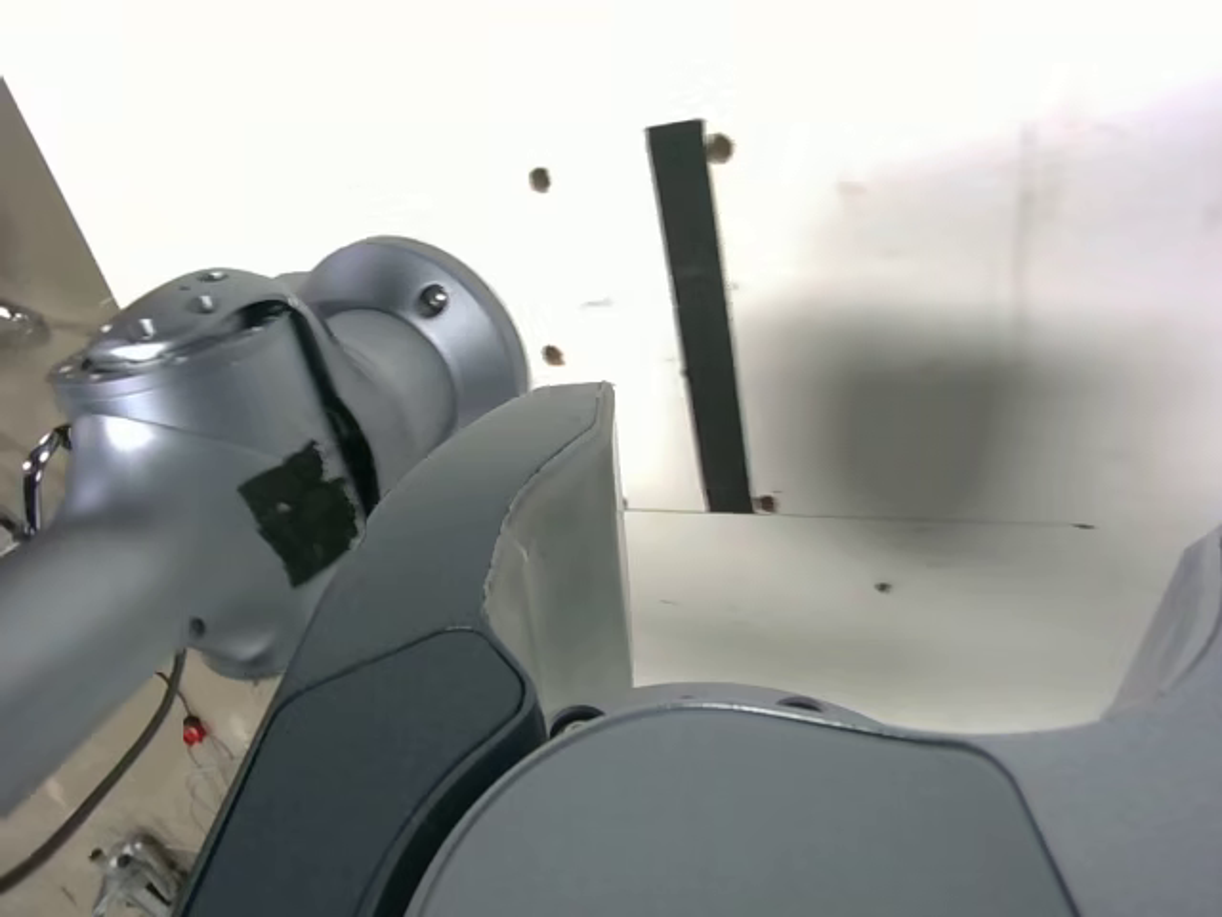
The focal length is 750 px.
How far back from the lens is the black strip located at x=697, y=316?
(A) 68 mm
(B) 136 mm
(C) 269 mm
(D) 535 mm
C
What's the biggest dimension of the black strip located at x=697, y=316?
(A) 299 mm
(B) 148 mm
B
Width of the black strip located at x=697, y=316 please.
18 mm
